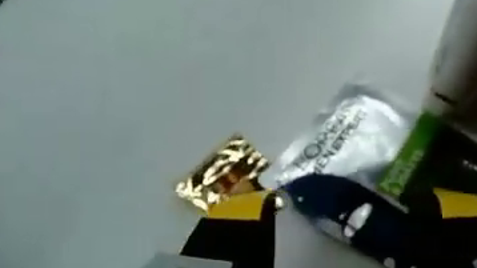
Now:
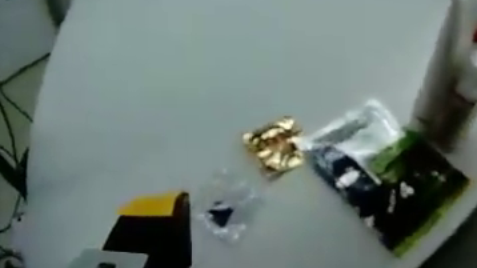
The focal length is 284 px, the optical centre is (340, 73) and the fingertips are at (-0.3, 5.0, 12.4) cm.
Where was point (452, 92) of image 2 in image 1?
out of view
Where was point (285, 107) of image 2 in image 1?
[232, 124]
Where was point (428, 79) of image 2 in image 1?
[456, 36]
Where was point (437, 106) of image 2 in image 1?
[470, 73]
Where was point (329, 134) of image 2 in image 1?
[306, 150]
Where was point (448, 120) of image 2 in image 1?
out of view
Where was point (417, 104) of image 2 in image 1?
[437, 74]
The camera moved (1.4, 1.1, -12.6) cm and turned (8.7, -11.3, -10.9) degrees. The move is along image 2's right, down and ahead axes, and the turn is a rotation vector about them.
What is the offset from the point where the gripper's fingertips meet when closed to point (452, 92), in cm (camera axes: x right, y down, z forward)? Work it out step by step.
Same point in image 1: out of view, so can't triangulate
Depth by eye ~ 25.9 cm
Right of the camera ~ 10.8 cm
Down from the camera ~ 1.8 cm
From the fingertips = (right, down, depth) - fingertips = (10.8, 1.8, 25.9) - (-0.3, 5.0, 12.4) = (11.1, -3.2, 13.5) cm
Between the fingers? no
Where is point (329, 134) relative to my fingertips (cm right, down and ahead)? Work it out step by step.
Same point in image 1: (306, 150)
Lens distortion: small
Corrected for the turn = (306, 150) rotated by (-8.7, 11.3, 10.9) degrees = (343, 195)
Shift in y = 195 - 134 = 61 px
Pixels from centre = 195 - 73 = 122 px
Depth = (focal length * move down - pixels from centre * move ahead) / shift = (284 * 1.1 - 122 * (-12.6)) / 61 = (312.4 - (-1537.2)) / 61 = 1849.6 / 61 = 30.3 cm
Right of the camera = (x - centre x) * depth / focal length = (329 - 340) * 30.3 / 284 = -1.2 cm
Down from the camera = (y - centre y) * depth / focal length = (134 - 73) * 30.3 / 284 = 6.5 cm
From the fingertips = (right, down, depth) - fingertips = (-1.2, 6.5, 30.3) - (-0.3, 5.0, 12.4) = (-0.9, 1.5, 17.9) cm
Between the fingers? no
